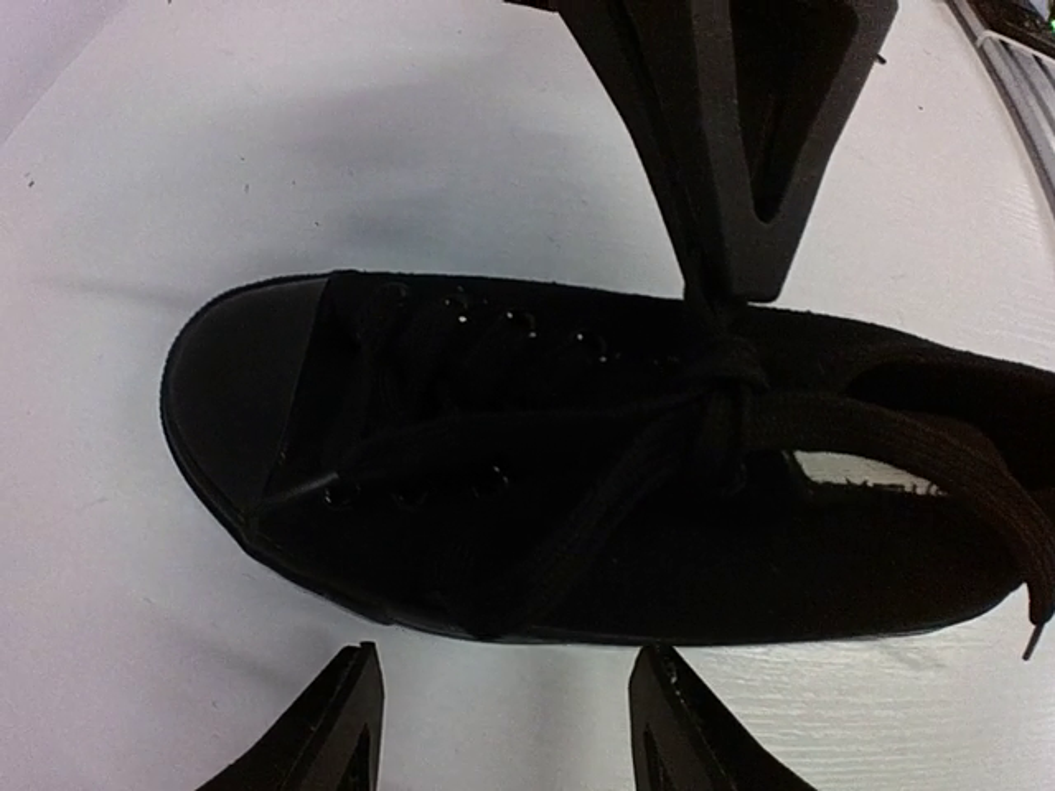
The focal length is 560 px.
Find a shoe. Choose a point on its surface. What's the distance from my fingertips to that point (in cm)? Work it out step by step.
Where the fingertips would meet: pixel (515, 668), depth ≈ 9.4 cm
Shoe: pixel (470, 457), depth ≈ 11.2 cm
Forward = object depth − fingertip depth = 11.2 − 9.4 = 1.8 cm
Right of the fingertips ≈ -0.9 cm
Down from the fingertips ≈ -3.7 cm
Total distance = √(forward² + right² + down²) = √(1.8² + (-0.9)² + (-3.7)²) = 4.2 cm
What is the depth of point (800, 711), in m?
0.119
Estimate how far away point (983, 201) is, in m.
0.180
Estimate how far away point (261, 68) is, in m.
0.260
